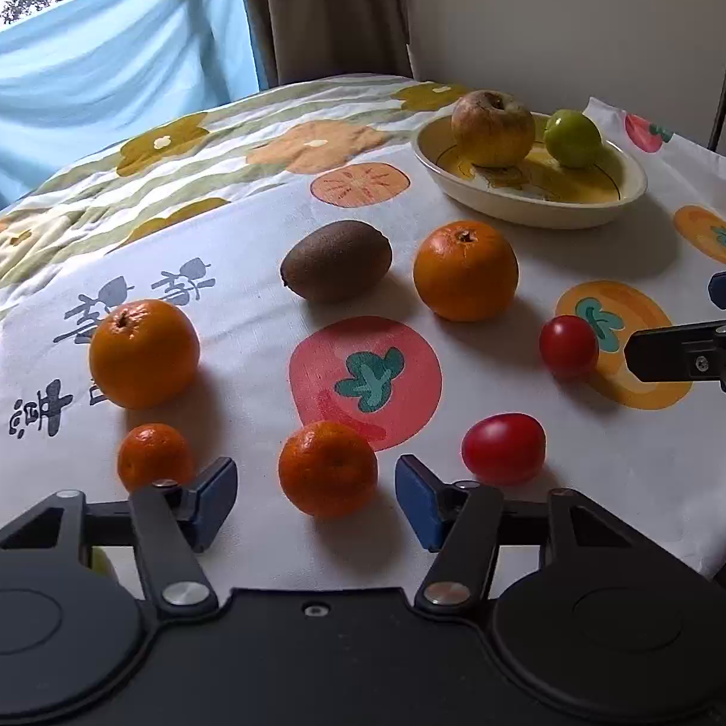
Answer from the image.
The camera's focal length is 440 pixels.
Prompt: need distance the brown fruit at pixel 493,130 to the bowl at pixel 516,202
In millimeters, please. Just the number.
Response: 90

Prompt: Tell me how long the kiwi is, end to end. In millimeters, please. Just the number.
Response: 66

